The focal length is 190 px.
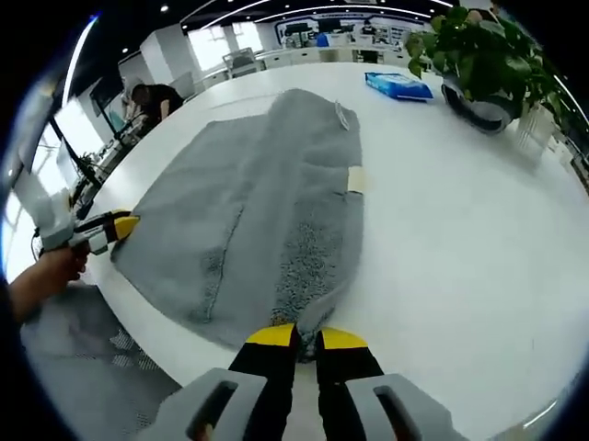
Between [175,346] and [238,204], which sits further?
[238,204]

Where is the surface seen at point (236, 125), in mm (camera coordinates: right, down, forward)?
(-120, -203, 300)

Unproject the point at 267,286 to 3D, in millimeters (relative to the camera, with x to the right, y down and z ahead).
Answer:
(-25, 35, 132)

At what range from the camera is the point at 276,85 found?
47.8cm

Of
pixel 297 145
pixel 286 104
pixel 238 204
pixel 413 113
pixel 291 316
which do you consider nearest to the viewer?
pixel 291 316

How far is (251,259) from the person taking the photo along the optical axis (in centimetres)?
14.5

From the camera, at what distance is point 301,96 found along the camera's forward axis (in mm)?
241

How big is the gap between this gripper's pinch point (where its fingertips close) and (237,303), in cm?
5.8

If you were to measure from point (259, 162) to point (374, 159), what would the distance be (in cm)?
12.9

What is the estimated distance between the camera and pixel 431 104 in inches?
11.42

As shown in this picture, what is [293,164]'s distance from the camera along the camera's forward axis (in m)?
0.194

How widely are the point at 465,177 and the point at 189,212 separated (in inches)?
12.86

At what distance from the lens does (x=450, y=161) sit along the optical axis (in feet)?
0.599

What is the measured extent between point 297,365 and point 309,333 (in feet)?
0.089

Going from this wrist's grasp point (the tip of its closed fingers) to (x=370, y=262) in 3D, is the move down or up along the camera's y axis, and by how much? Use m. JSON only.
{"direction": "up", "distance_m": 0.036}

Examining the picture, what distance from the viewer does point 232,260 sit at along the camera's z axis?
147 mm

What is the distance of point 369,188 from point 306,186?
0.197 ft

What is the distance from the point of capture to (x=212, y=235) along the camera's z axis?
16.5 centimetres

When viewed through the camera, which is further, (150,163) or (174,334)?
(150,163)

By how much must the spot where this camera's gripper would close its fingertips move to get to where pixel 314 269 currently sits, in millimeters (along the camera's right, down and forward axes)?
(-3, -32, 6)

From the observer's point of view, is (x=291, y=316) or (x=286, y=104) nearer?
(x=291, y=316)

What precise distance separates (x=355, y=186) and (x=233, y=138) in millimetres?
217

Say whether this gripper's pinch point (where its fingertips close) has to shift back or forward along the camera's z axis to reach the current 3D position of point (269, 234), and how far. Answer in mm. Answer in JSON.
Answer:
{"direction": "forward", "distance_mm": 27}

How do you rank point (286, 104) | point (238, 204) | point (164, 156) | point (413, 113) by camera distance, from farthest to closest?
point (164, 156) → point (413, 113) → point (286, 104) → point (238, 204)

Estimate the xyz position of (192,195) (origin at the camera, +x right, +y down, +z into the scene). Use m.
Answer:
(-0.135, -0.050, 0.208)

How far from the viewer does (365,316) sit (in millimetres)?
117

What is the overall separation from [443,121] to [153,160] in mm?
648
